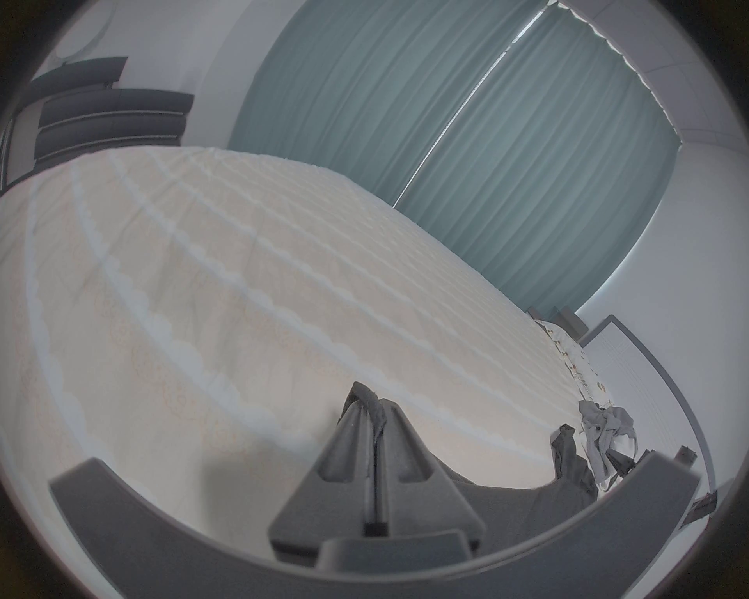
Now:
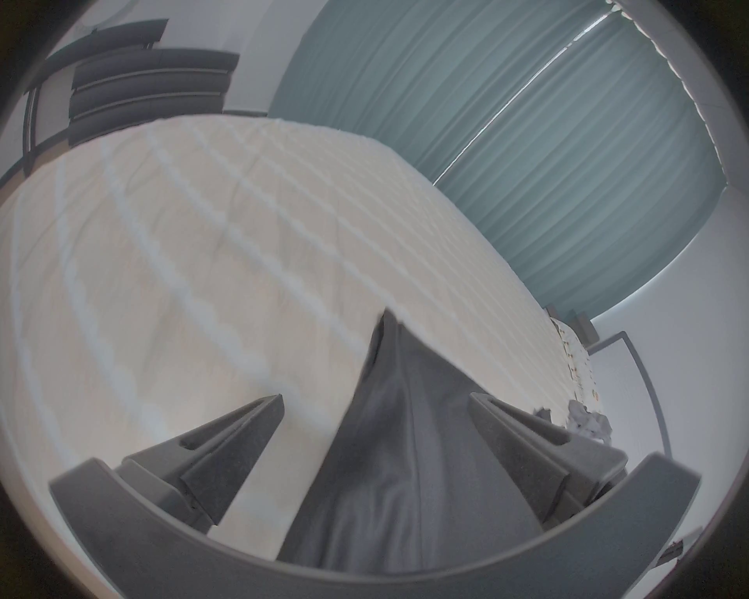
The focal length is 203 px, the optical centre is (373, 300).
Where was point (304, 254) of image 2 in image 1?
[190, 286]
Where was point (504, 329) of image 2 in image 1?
[494, 345]
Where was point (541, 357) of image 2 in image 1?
[539, 365]
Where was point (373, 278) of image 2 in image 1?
[297, 310]
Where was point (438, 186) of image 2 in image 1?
[398, 207]
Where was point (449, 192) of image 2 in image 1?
[410, 212]
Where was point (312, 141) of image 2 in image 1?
[248, 167]
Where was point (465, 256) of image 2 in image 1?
[434, 270]
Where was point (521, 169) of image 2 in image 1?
[479, 177]
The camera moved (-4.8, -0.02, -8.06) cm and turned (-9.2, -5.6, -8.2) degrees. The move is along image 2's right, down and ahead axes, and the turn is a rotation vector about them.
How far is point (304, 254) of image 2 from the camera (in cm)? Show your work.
In image 1: (190, 286)
Lens distortion: too large to triangulate
Estimated depth ≈ 21.1 cm
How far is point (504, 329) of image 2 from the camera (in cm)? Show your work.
In image 1: (494, 345)
Lens distortion: too large to triangulate
Estimated depth ≈ 44.0 cm
